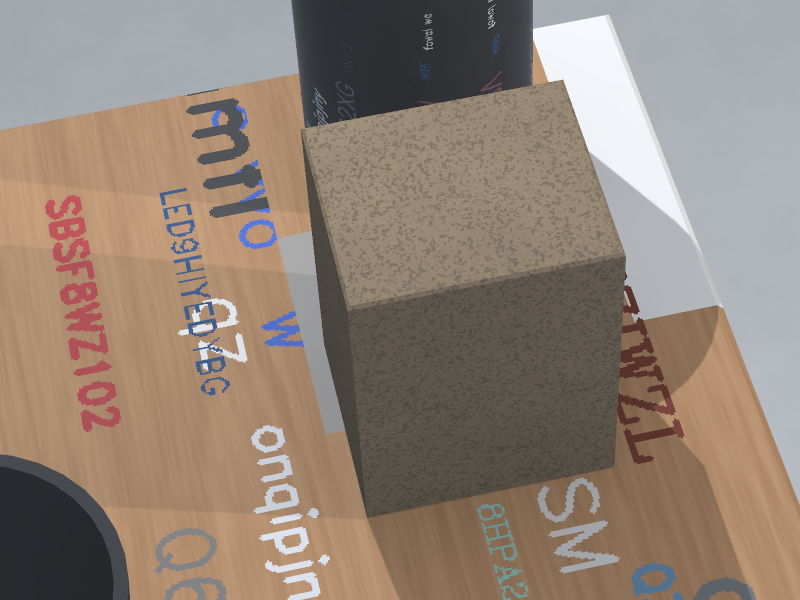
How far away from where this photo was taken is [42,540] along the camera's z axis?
514 mm

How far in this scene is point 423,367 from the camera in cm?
57.5

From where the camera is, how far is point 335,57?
2.092 feet

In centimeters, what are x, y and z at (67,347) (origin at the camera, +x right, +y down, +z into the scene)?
(-9.2, 1.3, 66.0)

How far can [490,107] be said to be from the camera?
0.59 metres

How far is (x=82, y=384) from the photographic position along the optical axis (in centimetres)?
65.3

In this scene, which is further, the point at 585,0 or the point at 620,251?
the point at 585,0

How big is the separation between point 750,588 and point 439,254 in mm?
124

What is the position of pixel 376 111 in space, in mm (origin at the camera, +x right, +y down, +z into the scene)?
(-6, -51, 646)

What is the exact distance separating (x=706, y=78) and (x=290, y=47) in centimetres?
29.9

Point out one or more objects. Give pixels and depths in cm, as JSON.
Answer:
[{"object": "box", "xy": [467, 295], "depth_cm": 55.7}]

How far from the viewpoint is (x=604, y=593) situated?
0.61 meters

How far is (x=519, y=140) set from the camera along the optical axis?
0.58 meters

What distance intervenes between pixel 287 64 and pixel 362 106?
1080 millimetres

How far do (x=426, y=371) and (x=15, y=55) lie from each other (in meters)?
1.21

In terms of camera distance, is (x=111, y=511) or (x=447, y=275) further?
(x=111, y=511)

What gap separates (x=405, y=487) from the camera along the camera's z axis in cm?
61.4

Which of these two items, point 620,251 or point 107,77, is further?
point 107,77
